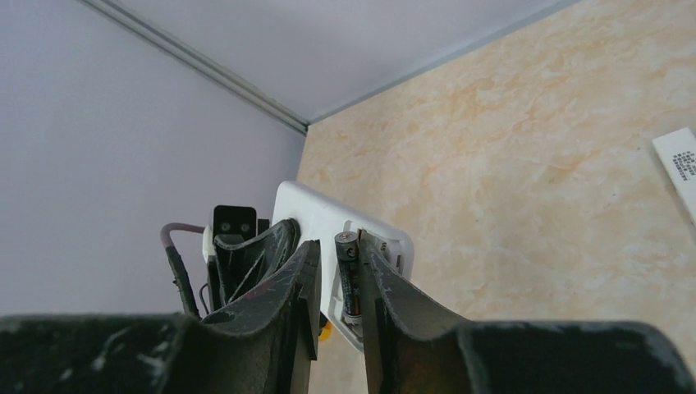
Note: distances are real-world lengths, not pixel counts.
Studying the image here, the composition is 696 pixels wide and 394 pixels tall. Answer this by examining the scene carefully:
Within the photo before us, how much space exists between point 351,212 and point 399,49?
1.891ft

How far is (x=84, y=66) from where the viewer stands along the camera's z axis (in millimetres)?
625

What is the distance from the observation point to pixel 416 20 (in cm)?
59.1

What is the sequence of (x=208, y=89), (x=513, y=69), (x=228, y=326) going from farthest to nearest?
(x=208, y=89)
(x=513, y=69)
(x=228, y=326)

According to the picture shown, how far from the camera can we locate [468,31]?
23.28 inches

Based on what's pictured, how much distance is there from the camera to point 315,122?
880 mm

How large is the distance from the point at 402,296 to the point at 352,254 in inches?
2.42

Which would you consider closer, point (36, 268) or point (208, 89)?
point (36, 268)

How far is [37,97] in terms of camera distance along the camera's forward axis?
0.572 meters

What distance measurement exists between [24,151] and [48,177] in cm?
4.9

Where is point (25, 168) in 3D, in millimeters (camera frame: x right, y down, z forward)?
(-505, -48, 548)

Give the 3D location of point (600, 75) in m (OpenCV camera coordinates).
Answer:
(0.307, -0.151, 0.427)

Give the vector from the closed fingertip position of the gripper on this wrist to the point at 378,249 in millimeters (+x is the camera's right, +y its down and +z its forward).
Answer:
(16, -1, -10)

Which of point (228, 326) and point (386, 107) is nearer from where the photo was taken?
point (228, 326)

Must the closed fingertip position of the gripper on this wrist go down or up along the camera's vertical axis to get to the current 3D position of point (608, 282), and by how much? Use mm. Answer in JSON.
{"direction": "down", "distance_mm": 62}

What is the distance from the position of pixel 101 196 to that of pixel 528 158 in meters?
0.684

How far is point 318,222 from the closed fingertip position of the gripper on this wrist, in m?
0.038

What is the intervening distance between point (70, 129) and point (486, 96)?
0.686 m

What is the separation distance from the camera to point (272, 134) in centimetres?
89.2

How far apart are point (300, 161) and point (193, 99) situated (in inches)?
10.67

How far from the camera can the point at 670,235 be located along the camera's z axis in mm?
327

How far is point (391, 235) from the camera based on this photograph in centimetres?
14.0

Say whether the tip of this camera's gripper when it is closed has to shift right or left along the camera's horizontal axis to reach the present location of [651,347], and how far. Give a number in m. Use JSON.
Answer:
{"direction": "right", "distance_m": 0.032}

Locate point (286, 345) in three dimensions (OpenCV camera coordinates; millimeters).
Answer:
(-14, 33, 81)

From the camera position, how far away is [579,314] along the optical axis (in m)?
0.354

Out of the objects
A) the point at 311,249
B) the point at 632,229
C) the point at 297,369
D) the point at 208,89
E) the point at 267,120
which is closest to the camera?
the point at 297,369

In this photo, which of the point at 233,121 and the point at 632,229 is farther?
the point at 233,121
